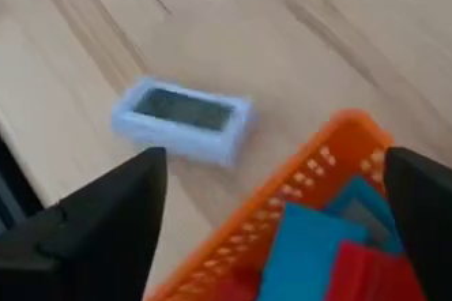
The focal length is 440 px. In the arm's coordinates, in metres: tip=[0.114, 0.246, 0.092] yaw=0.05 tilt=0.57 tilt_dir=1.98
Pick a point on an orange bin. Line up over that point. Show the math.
Orange bin: pixel (341, 155)
Going straight down, the gripper lands at: (304, 168)
Offset right in the image ≈ 0.014 m
Offset up in the image ≈ 0.004 m
Image right, in the arm's axes = (cos(yaw), sin(yaw)) = (cos(0.05), sin(0.05)) = (0.999, 0.050)
Image up, in the arm's axes = (-sin(yaw), cos(yaw)) = (-0.050, 0.999)
Move = offset right * image right + offset up * image up = 0.014 * (0.999, 0.050) + 0.004 * (-0.050, 0.999) = (0.014, 0.005) m
Target = tip + move = (0.114, 0.246) + (0.014, 0.005) = (0.128, 0.251) m
Distance to move = sqrt(0.014^2 + 0.005^2) = 0.015 m
Lined up before moving (within 0.02 m)? 0.015 < 0.02, so yes
